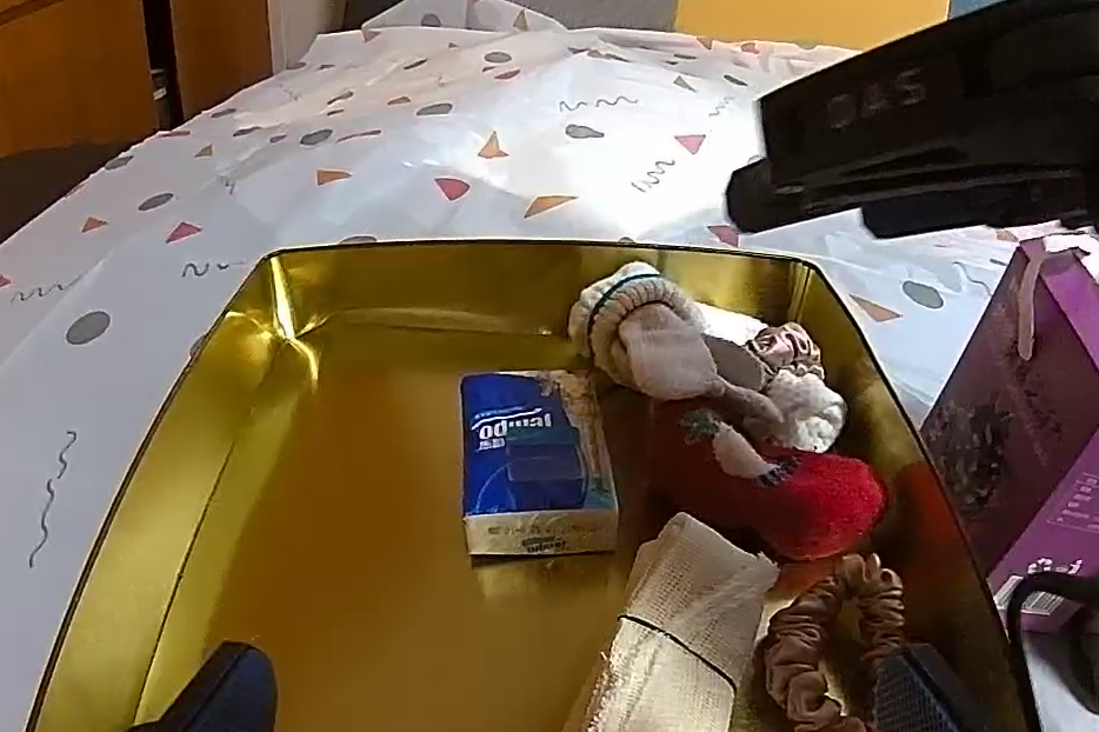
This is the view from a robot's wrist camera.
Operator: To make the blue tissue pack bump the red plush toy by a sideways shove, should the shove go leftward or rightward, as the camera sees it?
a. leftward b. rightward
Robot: b.
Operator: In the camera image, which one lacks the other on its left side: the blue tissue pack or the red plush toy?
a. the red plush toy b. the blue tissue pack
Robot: b.
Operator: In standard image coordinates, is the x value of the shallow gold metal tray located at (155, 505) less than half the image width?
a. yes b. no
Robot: a.
